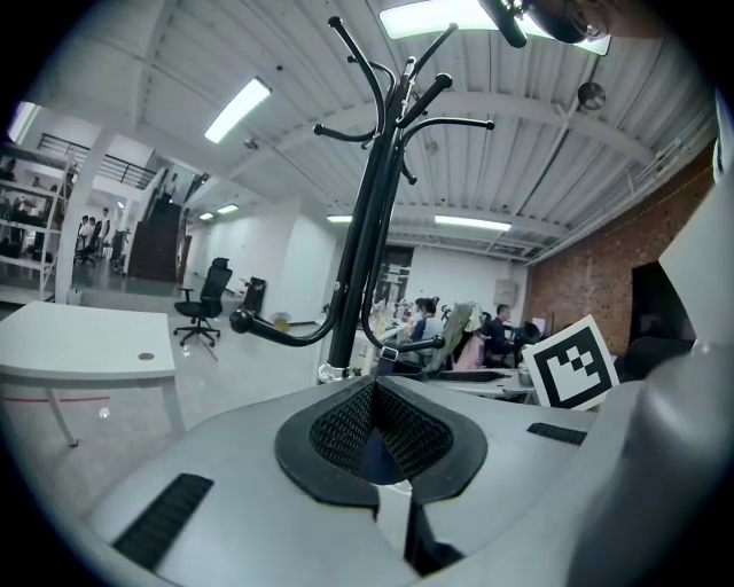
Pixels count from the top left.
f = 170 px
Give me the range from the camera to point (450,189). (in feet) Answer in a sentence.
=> Point (450,189) has a depth from the camera of 8 ft.
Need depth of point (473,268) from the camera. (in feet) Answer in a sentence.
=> The distance between the lens and point (473,268) is 12 ft.
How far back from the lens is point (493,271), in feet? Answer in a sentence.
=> Point (493,271) appears at a camera distance of 12 ft.
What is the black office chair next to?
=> The black office chair is next to the white table, just to its right in the picture.
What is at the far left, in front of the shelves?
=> It is a white table with a small round hole in its top.
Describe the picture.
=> A fisheye view from a gripper shows a black coat stand in a bright, white-ceilinged office with tables, chairs, a brick wall, a black-and-white square marker and people in the background.
